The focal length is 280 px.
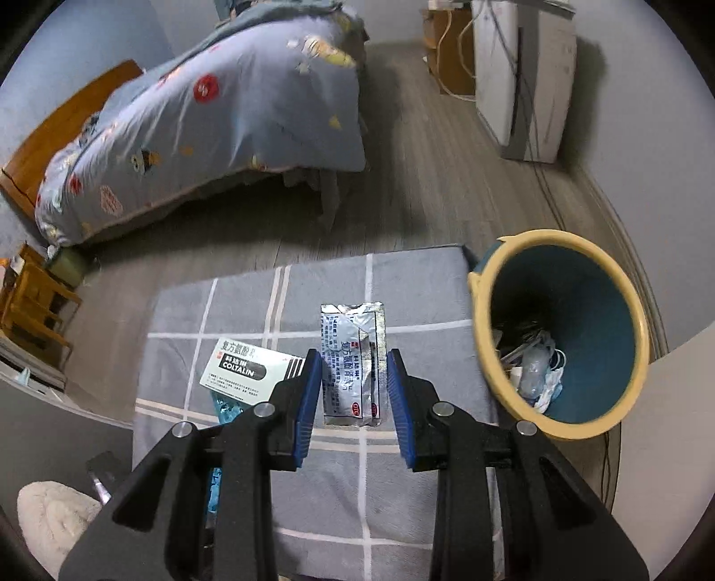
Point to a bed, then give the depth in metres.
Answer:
[233,116], 0.487 metres

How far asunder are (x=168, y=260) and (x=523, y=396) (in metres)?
1.101

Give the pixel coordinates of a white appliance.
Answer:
[523,81]

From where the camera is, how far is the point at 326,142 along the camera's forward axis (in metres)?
0.519

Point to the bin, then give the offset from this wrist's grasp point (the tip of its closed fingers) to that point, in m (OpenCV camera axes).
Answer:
[561, 250], offset (0.281, -0.094, 0.164)

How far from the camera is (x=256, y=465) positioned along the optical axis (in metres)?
0.054

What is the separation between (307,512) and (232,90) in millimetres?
752

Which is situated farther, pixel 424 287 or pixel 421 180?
pixel 421 180

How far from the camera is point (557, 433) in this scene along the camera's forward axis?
180 mm

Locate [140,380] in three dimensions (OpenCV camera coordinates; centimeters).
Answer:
(-35.5, 14.6, 33.8)

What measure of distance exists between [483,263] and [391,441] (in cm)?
22.0

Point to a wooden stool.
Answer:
(31, 304)

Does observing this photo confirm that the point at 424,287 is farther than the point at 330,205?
No

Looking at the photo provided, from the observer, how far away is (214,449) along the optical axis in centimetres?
6.3

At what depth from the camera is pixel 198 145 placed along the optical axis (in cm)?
54.4

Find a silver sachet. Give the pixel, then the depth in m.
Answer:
(353, 362), 0.122 m

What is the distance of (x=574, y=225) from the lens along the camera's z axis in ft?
1.910

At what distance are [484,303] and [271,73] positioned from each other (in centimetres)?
57.1

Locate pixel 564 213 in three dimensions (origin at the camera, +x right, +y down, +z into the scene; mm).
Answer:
(622, -235, 610)

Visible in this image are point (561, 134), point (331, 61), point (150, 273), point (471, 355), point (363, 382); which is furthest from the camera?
point (150, 273)

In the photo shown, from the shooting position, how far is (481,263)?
29.5 cm

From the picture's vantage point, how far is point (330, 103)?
45.7 centimetres

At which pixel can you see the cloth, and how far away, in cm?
(429, 286), 32.3 cm
